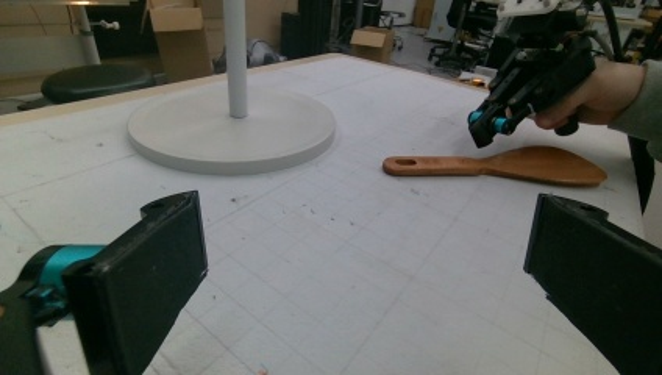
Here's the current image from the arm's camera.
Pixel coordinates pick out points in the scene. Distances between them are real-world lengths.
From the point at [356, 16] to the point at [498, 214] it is 352 cm.
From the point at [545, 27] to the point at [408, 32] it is 433 cm.
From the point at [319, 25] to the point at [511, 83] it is 265 cm.
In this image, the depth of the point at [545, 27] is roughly 30 cm.
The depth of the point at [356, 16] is 334 cm.
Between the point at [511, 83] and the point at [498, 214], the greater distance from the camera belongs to the point at [511, 83].
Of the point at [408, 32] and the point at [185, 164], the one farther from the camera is the point at [408, 32].
